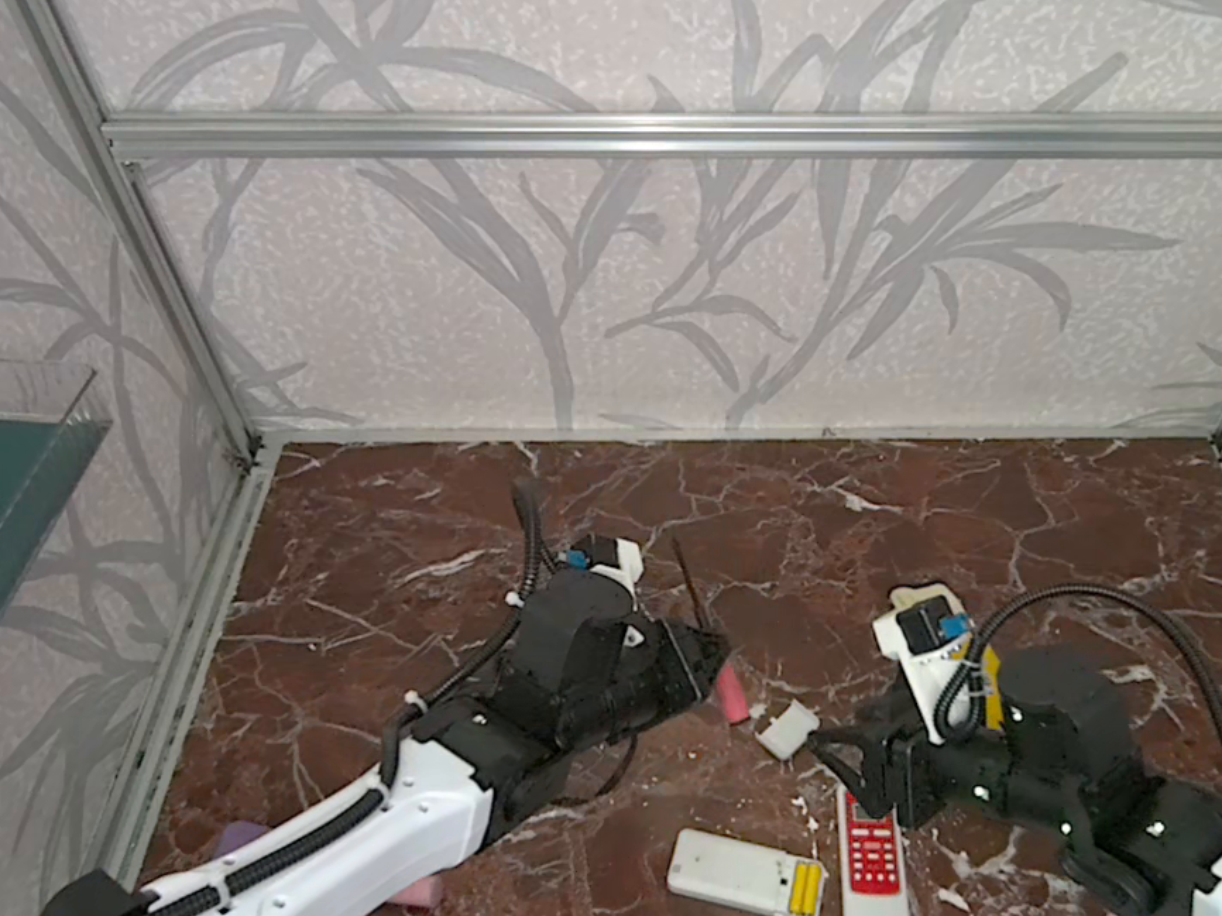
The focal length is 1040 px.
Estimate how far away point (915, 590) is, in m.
1.088
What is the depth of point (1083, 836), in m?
0.613
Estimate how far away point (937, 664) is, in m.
0.703
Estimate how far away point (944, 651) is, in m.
0.694
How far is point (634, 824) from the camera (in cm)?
93.8
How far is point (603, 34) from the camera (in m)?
0.925
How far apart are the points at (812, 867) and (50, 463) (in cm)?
67.2
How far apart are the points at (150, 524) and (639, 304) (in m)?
0.577
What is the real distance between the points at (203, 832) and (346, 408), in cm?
53.4
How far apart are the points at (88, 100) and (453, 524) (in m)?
0.524
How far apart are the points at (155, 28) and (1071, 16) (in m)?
0.804
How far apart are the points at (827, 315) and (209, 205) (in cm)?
65.6
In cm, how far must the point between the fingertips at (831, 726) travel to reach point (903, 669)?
10.7
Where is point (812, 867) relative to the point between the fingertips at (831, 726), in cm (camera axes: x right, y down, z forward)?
-0.2, 14.4, 11.4
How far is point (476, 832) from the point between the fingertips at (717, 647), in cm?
29.5
